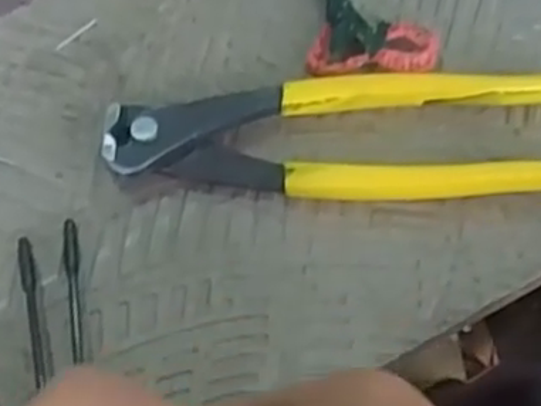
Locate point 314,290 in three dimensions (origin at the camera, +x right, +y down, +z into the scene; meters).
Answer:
(0.015, 0.029, 0.294)

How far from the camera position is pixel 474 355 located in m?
1.082

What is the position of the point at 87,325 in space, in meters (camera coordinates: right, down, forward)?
(-0.059, 0.040, 0.294)

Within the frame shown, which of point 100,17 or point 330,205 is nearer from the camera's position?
point 330,205

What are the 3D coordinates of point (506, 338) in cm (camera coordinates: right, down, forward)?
(30.0, 17.2, 112.9)

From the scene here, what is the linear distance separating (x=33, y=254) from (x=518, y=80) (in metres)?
0.177

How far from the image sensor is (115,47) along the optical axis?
0.340 m

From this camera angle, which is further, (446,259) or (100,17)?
(100,17)

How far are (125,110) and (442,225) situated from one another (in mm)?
116

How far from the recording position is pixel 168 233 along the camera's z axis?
30.7 centimetres

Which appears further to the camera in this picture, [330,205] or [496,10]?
[496,10]

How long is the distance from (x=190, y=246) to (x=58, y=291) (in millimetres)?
46

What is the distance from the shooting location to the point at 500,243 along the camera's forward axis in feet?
0.985

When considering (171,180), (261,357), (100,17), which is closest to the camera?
(261,357)

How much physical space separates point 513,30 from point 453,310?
113 millimetres

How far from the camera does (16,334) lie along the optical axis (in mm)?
293

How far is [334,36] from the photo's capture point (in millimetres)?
330

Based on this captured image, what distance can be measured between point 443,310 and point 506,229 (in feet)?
0.121

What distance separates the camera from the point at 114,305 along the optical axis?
297mm

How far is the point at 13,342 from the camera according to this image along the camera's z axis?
0.292 metres

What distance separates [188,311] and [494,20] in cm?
15.8

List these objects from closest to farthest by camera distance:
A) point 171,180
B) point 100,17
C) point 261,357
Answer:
1. point 261,357
2. point 171,180
3. point 100,17

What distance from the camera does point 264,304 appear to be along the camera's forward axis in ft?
0.964
